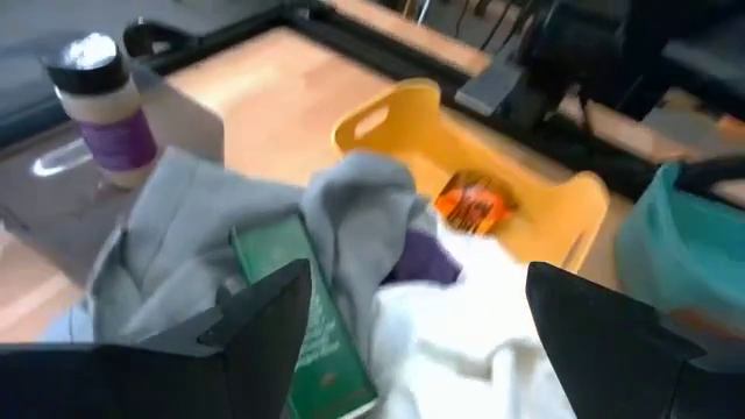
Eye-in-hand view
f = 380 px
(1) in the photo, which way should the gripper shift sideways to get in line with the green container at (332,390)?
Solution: Left
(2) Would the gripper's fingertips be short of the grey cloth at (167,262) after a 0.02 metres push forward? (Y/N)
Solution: Y
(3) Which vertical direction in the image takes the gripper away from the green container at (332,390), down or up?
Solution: Up
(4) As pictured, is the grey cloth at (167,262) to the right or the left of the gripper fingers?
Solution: Left
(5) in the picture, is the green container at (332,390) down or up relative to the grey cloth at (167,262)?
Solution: Down
